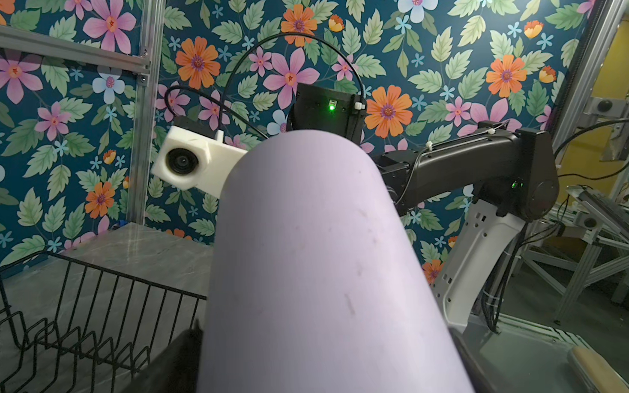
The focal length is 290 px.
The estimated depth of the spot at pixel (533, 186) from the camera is 37.9 cm.
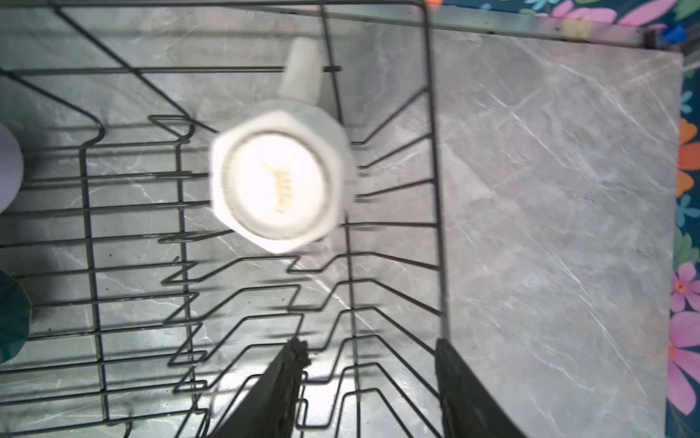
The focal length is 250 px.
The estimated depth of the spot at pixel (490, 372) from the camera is 26.9 cm.
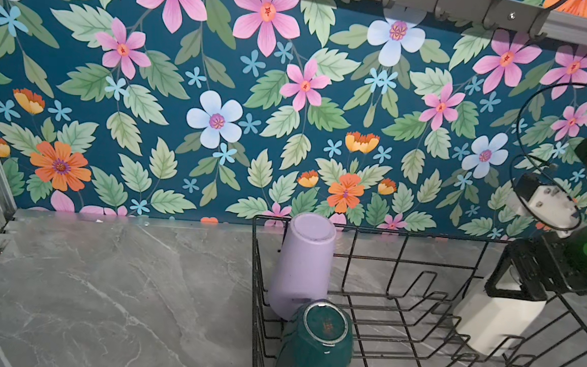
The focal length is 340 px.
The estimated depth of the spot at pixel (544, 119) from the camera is 63.1 cm.
